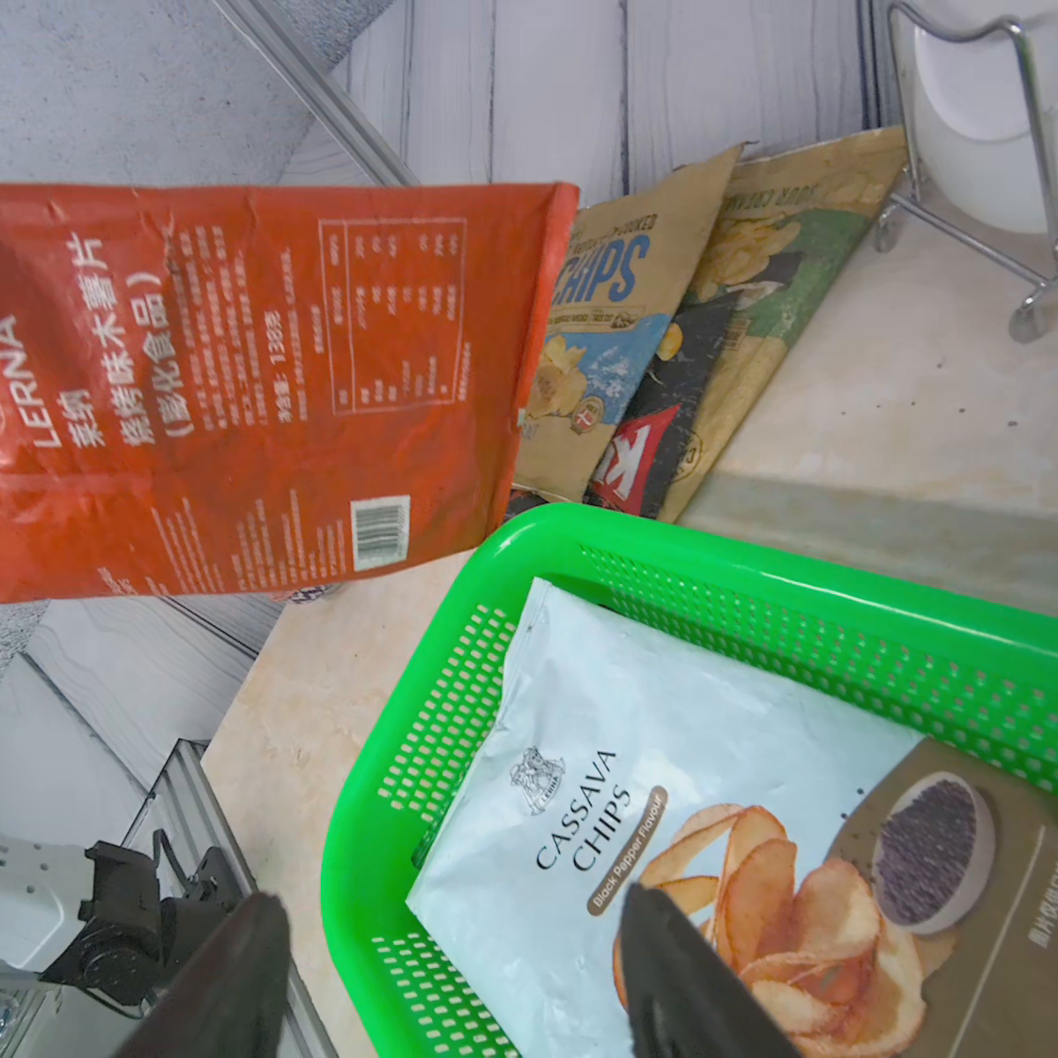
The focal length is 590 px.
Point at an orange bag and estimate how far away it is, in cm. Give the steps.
Pixel: (212, 394)
Edges: (110, 188), (110, 593)
Size in the image = 593 - 188 = 405 px
Actual size ≈ 13.7 cm
Distance = focal length · actual size / size in the image = 590 · 13.7 / 405 = 20.0 cm
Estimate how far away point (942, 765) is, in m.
0.209
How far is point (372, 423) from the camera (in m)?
0.229
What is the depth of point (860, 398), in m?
0.340
